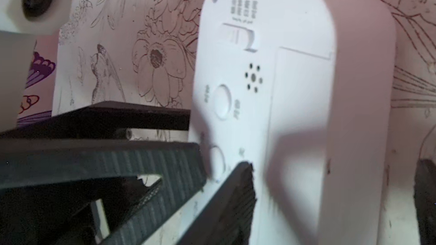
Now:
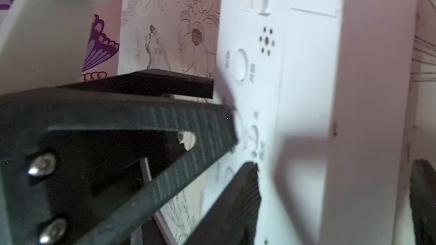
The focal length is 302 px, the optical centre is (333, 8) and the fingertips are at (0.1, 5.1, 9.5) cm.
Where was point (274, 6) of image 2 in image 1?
[261, 42]
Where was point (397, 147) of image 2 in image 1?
[380, 171]
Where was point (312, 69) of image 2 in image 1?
[304, 108]
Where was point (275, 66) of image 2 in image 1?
[263, 103]
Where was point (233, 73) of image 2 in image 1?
[213, 108]
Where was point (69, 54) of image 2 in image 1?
[5, 93]
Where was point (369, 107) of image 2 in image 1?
[357, 138]
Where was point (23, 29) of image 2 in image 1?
out of view
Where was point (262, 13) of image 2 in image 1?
[247, 49]
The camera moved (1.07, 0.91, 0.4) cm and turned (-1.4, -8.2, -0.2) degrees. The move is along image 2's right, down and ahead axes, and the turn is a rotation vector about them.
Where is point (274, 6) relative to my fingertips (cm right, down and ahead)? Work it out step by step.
In image 1: (261, 42)
Lens distortion: small
Corrected for the turn = (261, 42) rotated by (1.4, 8.2, 0.2) degrees = (305, 34)
Shift in x = 305 - 274 = 31 px
Pixels from centre = 305 - 333 = -28 px
Depth = (focal length · move right - pixels from centre · move ahead) / shift = (302 · 1.07 - (-28) · 0.4) / 31 = (323.14 - (-11.2)) / 31 = 334.34 / 31 = 10.8 cm
Right of the camera = (x - centre x) · depth / focal length = (274 - 333) · 10.8 / 302 = -2.1 cm
Down from the camera = (y - centre y) · depth / focal length = (6 - 8) · 10.8 / 302 = -0.1 cm
From the fingertips = (right, down, depth) - fingertips = (-2.1, -0.1, 10.8) - (0.1, 5.1, 9.5) = (-2.2, -5.2, 1.3) cm
Would closing now pinch that exact spot? no
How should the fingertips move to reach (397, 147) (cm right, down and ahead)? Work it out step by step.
In image 1: (380, 171)
Lens distortion: small
Corrected for the turn = (380, 171) rotated by (1.4, 8.2, 0.2) degrees = (424, 167)
Shift in x = 424 - 397 = 27 px
Pixels from centre = 424 - 333 = 91 px
Depth = (focal length · move right - pixels from centre · move ahead) / shift = (302 · 1.07 - 91 · 0.4) / 27 = (323.14 - 36.4) / 27 = 286.74 / 27 = 10.6 cm
Right of the camera ≈ 2.3 cm
Down from the camera ≈ 4.6 cm
From the fingertips = (right, down, depth) - fingertips = (2.3, 4.6, 10.6) - (0.1, 5.1, 9.5) = (2.2, -0.5, 1.1) cm
Would closing now pinch that exact spot? maybe
